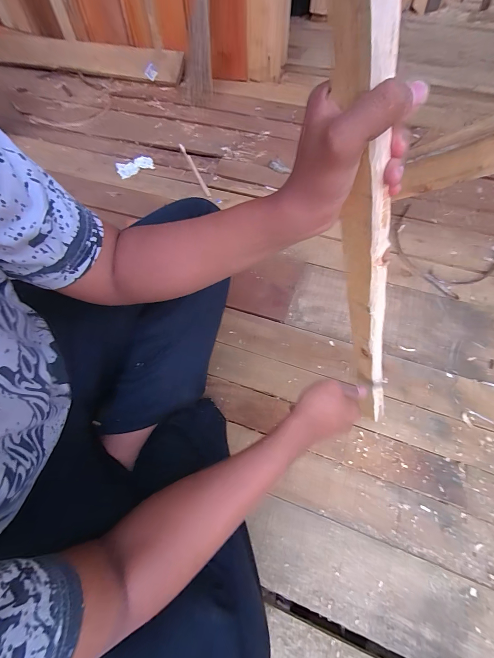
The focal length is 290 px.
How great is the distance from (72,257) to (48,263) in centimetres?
2.2

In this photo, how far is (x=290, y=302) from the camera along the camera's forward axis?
0.684 meters

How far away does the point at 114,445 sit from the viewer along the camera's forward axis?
0.425 meters

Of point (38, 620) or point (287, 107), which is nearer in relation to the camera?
point (38, 620)

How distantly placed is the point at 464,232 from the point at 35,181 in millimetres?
946

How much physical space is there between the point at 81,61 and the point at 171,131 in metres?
0.754

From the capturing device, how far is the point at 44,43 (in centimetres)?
136.0

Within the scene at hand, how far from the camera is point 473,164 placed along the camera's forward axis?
22.70 inches

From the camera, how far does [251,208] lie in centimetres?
26.3

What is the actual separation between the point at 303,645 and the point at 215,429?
0.309 metres

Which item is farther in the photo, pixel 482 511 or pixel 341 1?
pixel 482 511

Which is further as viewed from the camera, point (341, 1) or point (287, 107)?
point (287, 107)

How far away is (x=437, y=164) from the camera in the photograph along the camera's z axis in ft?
1.984

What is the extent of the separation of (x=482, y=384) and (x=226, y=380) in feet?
1.650

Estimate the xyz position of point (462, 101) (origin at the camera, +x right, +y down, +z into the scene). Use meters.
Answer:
(0.842, -0.890, 1.129)

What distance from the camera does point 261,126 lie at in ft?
3.595

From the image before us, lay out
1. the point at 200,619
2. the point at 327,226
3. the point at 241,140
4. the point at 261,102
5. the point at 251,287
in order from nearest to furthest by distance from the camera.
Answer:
1. the point at 327,226
2. the point at 200,619
3. the point at 251,287
4. the point at 241,140
5. the point at 261,102

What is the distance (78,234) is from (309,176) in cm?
23.6

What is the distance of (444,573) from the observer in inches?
16.24

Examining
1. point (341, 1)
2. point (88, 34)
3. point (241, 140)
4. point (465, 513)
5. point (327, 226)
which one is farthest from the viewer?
point (88, 34)

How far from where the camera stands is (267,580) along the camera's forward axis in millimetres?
430

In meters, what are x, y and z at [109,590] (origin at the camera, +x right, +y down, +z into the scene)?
(-0.120, 0.229, 0.252)

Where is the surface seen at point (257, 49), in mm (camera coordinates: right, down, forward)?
(47, -1223, 1261)
